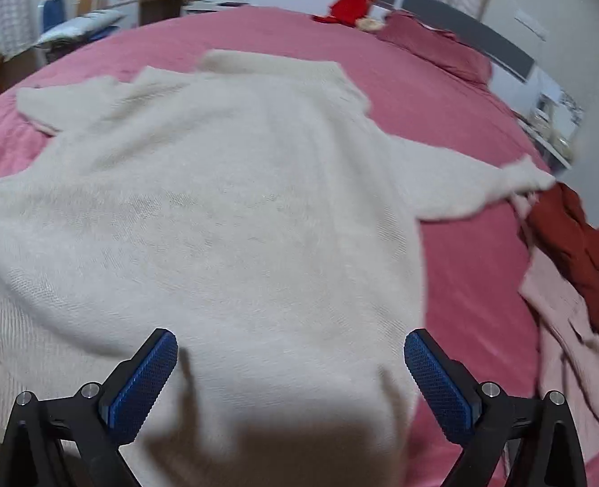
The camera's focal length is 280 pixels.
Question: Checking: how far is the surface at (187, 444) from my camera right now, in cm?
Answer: 9.7 centimetres

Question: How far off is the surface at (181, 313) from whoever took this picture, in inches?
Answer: 5.2 inches

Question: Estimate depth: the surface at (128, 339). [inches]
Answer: 4.5 inches

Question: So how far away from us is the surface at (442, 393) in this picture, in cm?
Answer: 7.3 centimetres

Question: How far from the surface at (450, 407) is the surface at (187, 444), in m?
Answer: 0.112 metres

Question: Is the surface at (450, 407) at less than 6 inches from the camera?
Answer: yes

